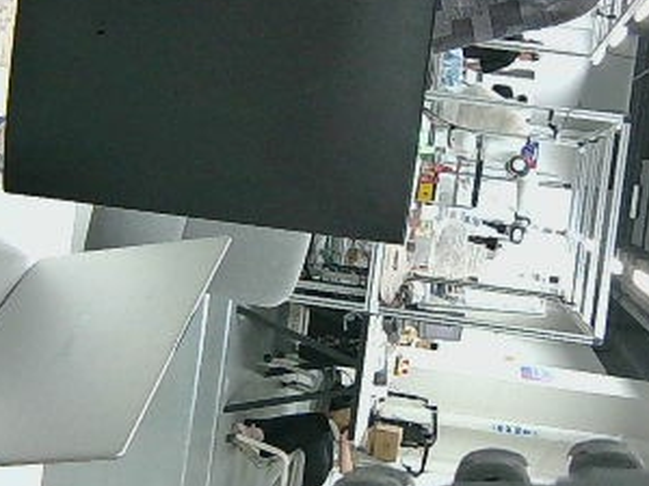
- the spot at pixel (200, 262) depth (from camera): 92.5 cm
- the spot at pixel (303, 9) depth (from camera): 74.1 cm
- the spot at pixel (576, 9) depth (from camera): 144.6 cm
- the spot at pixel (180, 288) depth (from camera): 90.7 cm
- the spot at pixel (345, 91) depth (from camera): 74.5 cm
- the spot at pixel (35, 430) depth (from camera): 84.2 cm
